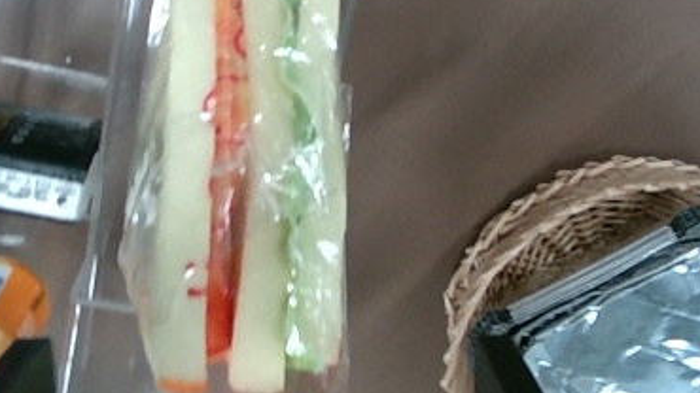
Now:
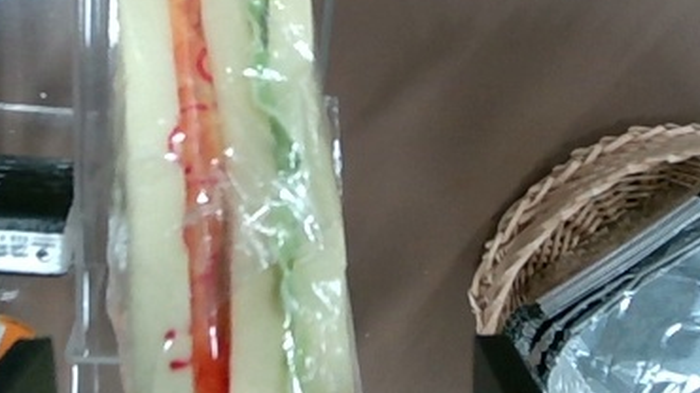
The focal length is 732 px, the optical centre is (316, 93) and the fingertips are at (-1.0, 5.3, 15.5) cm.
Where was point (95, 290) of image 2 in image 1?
[106, 239]
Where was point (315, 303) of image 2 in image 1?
[316, 257]
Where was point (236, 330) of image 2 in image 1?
[245, 271]
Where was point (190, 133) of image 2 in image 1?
[222, 98]
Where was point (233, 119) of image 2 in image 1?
[262, 91]
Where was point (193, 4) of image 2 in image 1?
out of view
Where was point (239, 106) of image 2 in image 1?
[268, 81]
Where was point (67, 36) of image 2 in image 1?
[106, 6]
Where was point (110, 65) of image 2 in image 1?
[151, 33]
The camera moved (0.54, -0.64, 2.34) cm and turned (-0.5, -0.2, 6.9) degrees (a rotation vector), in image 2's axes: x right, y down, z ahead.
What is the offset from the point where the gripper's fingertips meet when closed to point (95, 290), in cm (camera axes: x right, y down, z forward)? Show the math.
Same point in image 1: (106, 239)
Lens distortion: small
Without the rotation = (106, 239) rotated by (0.5, 0.2, -6.9) degrees = (128, 256)
Parallax in y = 256 - 290 = -34 px
Pixels from centre = 256 - 93 = 163 px
Depth = (focal length * move down - pixels from centre * move ahead) / parallax = (732 * (-0.64) - 163 * 2.34) / (-34) = (-468.48 - 381.42) / (-34) = -849.9 / (-34) = 25.0 cm
Right of the camera = (x - centre x) * depth / focal length = (95 - 316) * 25.0 / 732 = -7.5 cm
Down from the camera = (y - centre y) * depth / focal length = (290 - 93) * 25.0 / 732 = 6.7 cm
Offset = (right, down, depth) - fingertips = (-7.5, 6.7, 25.0) - (-1.0, 5.3, 15.5) = (-6.5, 1.4, 9.5) cm
Would closing now pinch that exact spot? no
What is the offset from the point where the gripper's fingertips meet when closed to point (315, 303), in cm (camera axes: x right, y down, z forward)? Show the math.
Same point in image 1: (316, 257)
Lens distortion: small
Without the rotation = (316, 257) rotated by (0.5, 0.2, -6.9) degrees = (338, 249)
Parallax in y = 249 - 303 = -54 px
Pixels from centre = 249 - 93 = 156 px
Depth = (focal length * move down - pixels from centre * move ahead) / parallax = (732 * (-0.64) - 156 * 2.34) / (-54) = (-468.48 - 365.04) / (-54) = -833.52 / (-54) = 15.4 cm
Right of the camera = (x - centre x) * depth / focal length = (315 - 316) * 15.4 / 732 = 0.0 cm
Down from the camera = (y - centre y) * depth / focal length = (303 - 93) * 15.4 / 732 = 4.4 cm
Offset = (right, down, depth) - fingertips = (0.0, 4.4, 15.4) - (-1.0, 5.3, 15.5) = (1.0, -0.9, -0.1) cm
Would closing now pinch that exact spot? yes
